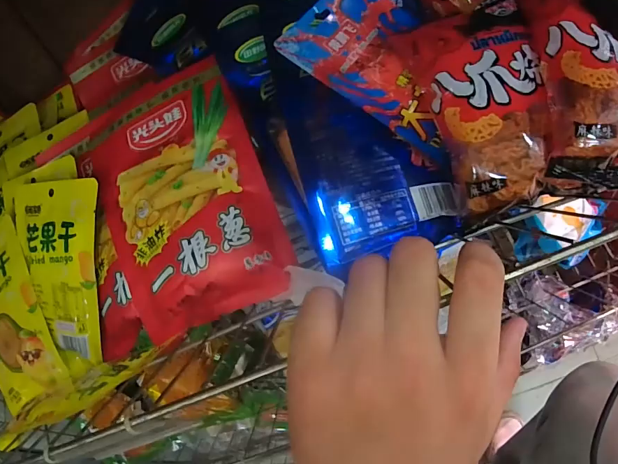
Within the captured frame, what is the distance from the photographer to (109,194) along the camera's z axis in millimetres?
348

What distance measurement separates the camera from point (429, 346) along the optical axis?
0.154 m

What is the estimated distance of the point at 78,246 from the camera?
33.4 centimetres

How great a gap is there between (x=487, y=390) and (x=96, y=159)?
0.371 m

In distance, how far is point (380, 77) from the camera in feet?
1.019

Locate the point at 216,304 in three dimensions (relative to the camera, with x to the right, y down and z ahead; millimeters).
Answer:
(-72, 53, 322)

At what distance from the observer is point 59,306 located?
0.346 m

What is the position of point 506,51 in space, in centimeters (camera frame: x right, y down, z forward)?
(12.4, -12.9, 25.3)

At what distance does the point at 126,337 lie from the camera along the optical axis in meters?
0.341

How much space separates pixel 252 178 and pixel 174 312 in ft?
0.392

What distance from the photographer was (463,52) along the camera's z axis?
26.4 centimetres

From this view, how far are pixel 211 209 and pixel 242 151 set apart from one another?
5.6 cm

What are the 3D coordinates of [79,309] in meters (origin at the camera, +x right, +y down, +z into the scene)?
(-0.210, 0.056, 0.341)

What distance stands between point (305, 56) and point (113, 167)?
0.189 metres

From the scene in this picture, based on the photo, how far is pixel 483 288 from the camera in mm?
154

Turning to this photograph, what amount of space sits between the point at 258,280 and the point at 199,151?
0.388 ft

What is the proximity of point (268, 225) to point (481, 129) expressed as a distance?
0.562ft

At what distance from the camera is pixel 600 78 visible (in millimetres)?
201
